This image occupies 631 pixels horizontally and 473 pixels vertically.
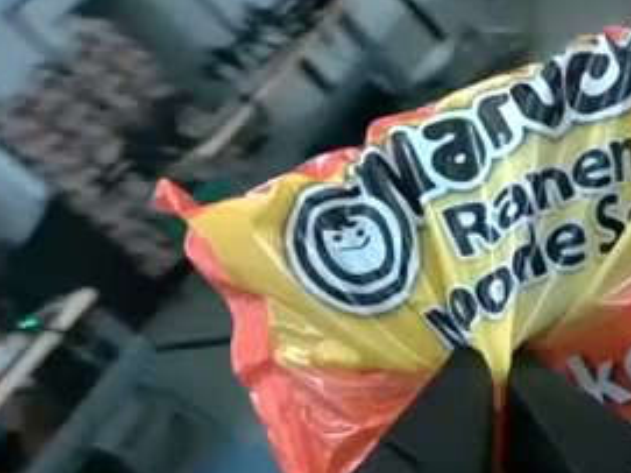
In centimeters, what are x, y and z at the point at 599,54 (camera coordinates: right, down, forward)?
(4.4, -2.8, 11.3)

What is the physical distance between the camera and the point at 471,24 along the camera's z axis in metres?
4.192

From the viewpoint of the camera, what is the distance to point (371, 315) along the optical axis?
0.361 feet

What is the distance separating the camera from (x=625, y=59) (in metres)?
0.112

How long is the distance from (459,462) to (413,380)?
0.039 metres

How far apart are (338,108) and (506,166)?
4000mm

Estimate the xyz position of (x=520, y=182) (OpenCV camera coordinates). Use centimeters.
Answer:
(3.1, -0.8, 10.9)

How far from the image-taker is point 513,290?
105mm

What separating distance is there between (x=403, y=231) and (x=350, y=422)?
0.097 feet

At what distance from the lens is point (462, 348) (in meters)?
0.105

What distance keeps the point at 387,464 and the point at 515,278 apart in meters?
0.045

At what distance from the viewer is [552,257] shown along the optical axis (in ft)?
0.351

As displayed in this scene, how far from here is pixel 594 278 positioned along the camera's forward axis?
0.350 ft

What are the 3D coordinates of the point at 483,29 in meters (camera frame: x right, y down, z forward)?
(0.954, -1.171, 4.194)

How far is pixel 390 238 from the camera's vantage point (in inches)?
4.41

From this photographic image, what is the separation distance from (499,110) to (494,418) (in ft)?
0.165

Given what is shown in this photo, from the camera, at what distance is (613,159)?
0.109m
